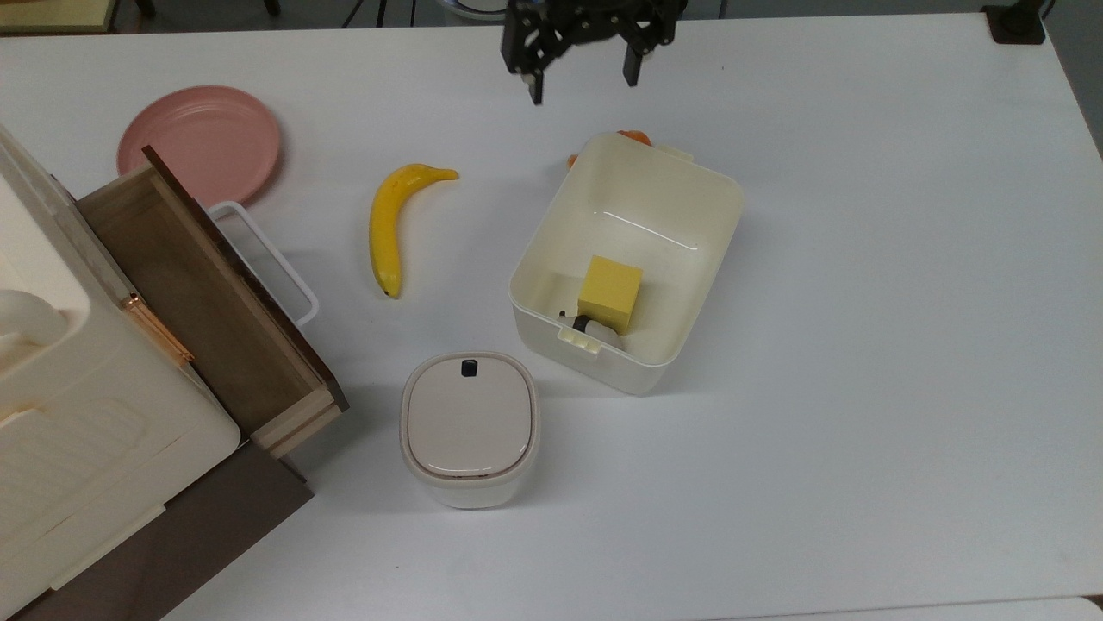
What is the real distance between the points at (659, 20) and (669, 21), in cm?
0.9
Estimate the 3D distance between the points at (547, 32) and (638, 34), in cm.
7.7
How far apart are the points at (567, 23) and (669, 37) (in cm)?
10.4
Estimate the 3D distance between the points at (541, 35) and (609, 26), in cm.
5.9
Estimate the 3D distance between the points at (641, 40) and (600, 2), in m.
0.091
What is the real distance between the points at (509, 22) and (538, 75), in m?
0.054
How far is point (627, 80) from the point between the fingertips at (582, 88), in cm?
4.3
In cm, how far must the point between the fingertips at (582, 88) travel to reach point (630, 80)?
4.4
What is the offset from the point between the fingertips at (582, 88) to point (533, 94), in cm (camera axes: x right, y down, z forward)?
-4.5, 1.2, -2.2
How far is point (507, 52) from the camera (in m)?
0.654
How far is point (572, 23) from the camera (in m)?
0.627
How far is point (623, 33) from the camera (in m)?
0.647
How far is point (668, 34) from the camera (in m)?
0.673
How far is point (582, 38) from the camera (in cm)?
64.5
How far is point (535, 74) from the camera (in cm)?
66.1
